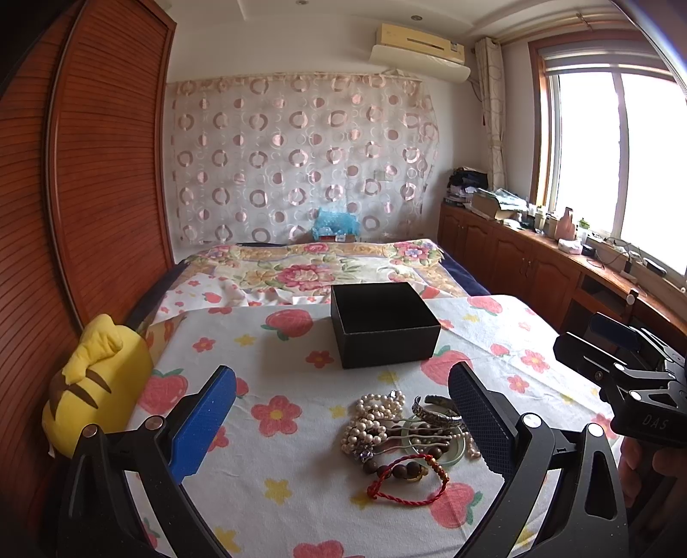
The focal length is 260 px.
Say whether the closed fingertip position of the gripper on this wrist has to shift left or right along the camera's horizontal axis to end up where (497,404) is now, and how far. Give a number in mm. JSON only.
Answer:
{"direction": "right", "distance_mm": 52}

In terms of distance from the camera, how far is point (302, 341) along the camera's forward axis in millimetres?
372

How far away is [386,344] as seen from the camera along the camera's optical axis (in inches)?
12.36

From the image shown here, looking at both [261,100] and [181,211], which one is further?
[181,211]

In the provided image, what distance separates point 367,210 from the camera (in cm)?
216.0

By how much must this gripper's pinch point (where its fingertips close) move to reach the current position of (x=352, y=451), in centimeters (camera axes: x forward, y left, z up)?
(8.7, -0.9, -11.7)

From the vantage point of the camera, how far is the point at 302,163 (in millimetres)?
1900

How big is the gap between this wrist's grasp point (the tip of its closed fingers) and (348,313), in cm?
28.7

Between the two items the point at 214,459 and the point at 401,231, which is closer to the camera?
the point at 214,459

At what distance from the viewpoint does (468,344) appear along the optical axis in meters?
0.37

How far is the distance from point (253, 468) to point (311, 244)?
1386mm

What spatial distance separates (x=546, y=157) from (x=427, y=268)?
1443mm

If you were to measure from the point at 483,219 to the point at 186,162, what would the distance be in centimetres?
235.5

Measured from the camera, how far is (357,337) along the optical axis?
11.87 inches

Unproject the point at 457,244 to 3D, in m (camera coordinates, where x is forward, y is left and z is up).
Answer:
(2.046, -0.962, 0.403)

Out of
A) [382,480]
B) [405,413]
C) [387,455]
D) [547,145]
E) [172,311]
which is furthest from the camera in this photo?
[547,145]

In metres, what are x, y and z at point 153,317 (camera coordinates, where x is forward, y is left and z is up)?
(0.696, 0.619, -0.084)

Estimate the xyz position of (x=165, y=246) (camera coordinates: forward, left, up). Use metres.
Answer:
(1.101, 0.895, 0.231)

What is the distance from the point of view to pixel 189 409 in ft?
0.24

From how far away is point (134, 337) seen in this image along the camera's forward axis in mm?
483

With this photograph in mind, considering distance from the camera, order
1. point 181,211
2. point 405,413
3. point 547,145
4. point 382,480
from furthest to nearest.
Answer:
point 181,211
point 547,145
point 405,413
point 382,480

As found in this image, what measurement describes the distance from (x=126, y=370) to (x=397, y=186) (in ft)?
7.14

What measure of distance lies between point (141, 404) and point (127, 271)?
0.83 meters

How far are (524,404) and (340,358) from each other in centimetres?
25.6

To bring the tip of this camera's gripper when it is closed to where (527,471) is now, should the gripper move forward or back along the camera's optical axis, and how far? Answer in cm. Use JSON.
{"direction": "back", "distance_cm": 8.9}

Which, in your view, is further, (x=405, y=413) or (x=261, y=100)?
(x=261, y=100)

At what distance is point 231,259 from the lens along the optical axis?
1286 millimetres
